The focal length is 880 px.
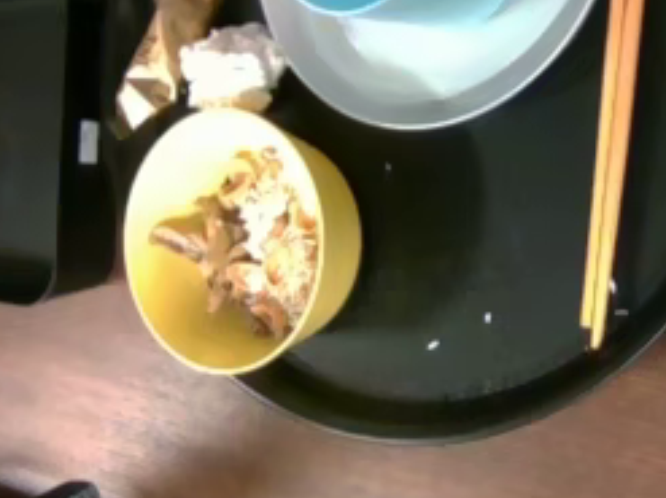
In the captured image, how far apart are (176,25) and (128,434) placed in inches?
9.07

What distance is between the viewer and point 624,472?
0.352 m

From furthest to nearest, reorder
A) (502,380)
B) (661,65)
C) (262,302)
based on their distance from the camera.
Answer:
(262,302) → (502,380) → (661,65)

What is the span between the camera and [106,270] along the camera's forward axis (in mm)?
534

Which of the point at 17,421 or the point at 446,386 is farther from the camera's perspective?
the point at 17,421

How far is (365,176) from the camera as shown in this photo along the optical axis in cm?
42.6

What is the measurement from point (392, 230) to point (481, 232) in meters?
0.047

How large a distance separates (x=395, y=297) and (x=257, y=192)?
88 mm

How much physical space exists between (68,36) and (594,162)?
0.295 m

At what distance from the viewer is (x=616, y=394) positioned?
35.3cm

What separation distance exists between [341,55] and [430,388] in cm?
16.6

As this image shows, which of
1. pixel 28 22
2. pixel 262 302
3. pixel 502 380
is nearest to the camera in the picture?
pixel 502 380

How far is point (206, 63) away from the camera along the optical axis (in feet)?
1.427

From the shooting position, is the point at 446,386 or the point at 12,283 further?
the point at 12,283

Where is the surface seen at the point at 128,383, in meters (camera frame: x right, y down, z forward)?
(-0.110, 0.075, 0.531)

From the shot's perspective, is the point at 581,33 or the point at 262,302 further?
the point at 262,302

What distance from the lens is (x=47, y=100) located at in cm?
56.3

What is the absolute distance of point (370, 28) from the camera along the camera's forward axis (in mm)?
420

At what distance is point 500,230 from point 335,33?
131mm

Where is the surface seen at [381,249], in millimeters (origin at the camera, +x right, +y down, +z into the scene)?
(25, 0, 421)

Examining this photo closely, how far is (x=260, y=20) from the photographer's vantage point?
46.1 centimetres

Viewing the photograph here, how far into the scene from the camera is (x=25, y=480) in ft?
1.926

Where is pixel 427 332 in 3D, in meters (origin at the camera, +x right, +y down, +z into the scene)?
(0.045, 0.038, 0.406)
